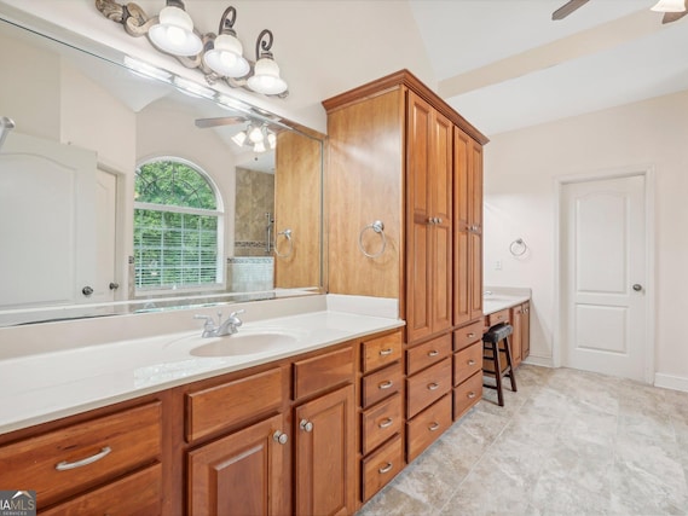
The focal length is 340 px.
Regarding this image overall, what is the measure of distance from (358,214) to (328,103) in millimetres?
726

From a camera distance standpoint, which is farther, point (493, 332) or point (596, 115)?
point (596, 115)

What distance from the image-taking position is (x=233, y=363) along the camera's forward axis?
3.44ft

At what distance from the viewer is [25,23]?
3.61 ft

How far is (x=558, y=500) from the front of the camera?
1670 millimetres

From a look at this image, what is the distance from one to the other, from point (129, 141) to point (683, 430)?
3.75m

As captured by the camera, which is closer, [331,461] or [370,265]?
[331,461]

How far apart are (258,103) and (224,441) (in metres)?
1.55

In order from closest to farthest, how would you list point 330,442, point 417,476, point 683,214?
point 330,442, point 417,476, point 683,214

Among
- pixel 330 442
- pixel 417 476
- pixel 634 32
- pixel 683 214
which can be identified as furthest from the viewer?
pixel 683 214

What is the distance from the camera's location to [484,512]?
159cm

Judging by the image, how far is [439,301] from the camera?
206 centimetres

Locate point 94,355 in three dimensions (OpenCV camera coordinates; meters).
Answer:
(-0.83, 0.33, 1.13)

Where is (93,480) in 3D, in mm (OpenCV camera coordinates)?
(-584, 519, 788)

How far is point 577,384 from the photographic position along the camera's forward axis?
316 cm

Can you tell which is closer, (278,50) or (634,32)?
(278,50)

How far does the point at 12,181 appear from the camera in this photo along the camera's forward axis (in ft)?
3.58

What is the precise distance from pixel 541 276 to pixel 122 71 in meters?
3.95

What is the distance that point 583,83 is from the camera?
117 inches

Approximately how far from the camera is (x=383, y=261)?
6.00 ft

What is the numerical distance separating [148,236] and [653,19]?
346 centimetres

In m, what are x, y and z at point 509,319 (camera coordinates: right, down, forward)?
(1.59, 0.59, 3.22)

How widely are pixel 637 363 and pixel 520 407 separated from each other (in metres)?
1.59
